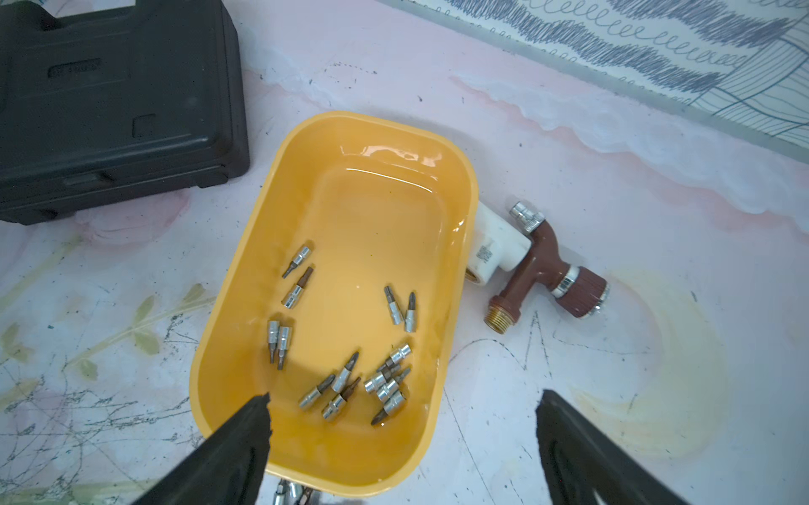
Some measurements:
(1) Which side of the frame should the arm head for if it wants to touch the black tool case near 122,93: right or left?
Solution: Left
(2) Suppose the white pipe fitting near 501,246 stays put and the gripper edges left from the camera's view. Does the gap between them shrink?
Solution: No
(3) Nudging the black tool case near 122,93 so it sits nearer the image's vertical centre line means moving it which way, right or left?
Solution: Right
